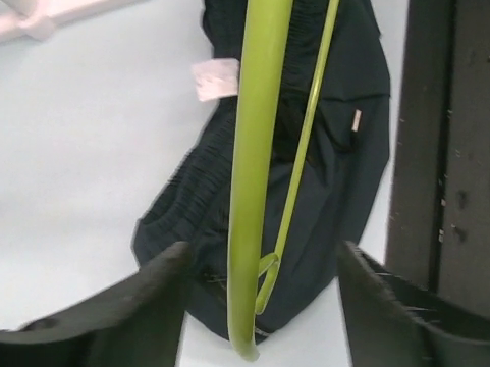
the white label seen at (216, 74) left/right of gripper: left
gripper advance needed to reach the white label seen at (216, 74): 0.226 m
